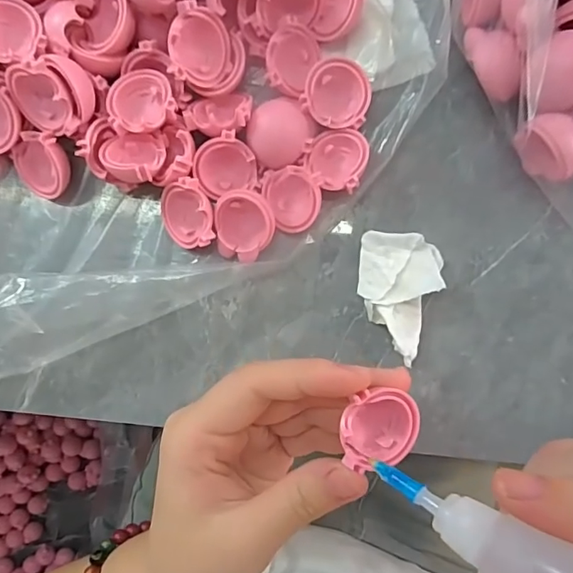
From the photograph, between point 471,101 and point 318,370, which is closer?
point 318,370

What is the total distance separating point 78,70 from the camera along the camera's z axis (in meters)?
0.229

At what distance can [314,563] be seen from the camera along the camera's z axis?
0.346 metres

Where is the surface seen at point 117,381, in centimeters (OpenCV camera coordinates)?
(-8.7, 5.0, 25.0)

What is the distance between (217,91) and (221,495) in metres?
0.179

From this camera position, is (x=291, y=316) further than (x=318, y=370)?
Yes

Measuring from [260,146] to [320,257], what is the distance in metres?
0.059

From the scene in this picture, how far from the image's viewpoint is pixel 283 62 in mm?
242

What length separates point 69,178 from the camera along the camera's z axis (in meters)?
0.246

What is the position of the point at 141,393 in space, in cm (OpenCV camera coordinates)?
(-7.5, 5.6, 25.0)

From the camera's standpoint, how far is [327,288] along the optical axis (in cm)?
25.0

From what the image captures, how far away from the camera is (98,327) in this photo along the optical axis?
249 millimetres

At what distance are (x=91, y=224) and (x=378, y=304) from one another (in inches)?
5.78

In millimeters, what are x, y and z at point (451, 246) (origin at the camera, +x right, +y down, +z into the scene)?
(81, -18, 251)

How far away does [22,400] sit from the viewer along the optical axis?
0.250 m

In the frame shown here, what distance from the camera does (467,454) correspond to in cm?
24.2

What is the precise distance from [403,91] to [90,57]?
14.1cm

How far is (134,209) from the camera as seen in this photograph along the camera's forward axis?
0.252 metres

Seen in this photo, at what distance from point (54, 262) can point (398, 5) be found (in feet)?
0.674

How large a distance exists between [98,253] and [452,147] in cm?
18.0
